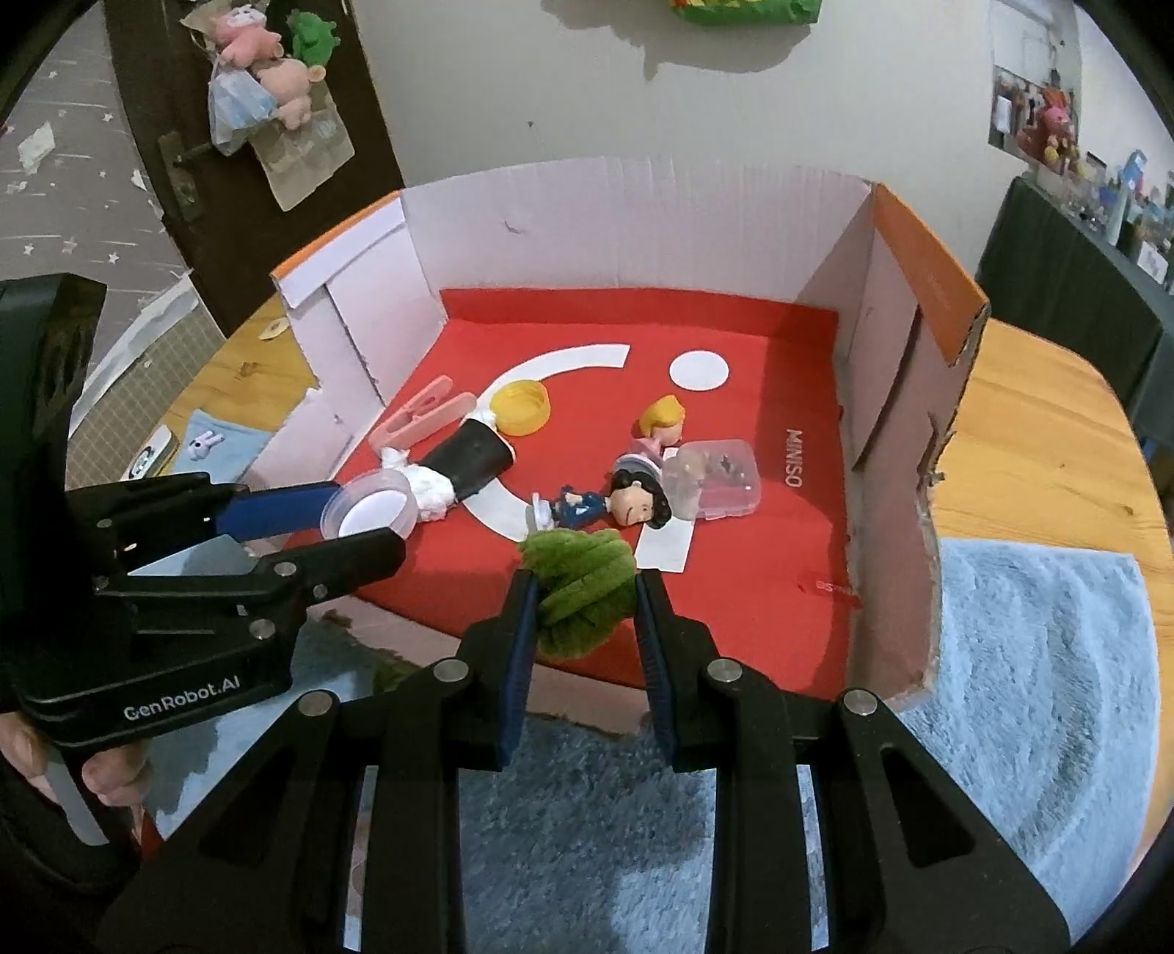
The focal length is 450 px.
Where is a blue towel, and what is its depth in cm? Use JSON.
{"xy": [585, 846], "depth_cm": 11.1}
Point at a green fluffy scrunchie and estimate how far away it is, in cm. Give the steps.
Pixel: (585, 571)
Endpoints: (572, 530), (595, 648)
Span in pixels = sqrt((595 - 572)^2 + (648 - 530)^2) = 120 px
True span: about 3.3 cm
Distance = focal length * true span / span in pixels = 450 * 3.3 / 120 = 12.4 cm
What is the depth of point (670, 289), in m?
0.241
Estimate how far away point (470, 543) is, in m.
0.188
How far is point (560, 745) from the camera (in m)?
0.136
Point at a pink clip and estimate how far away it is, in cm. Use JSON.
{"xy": [422, 415], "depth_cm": 22.9}
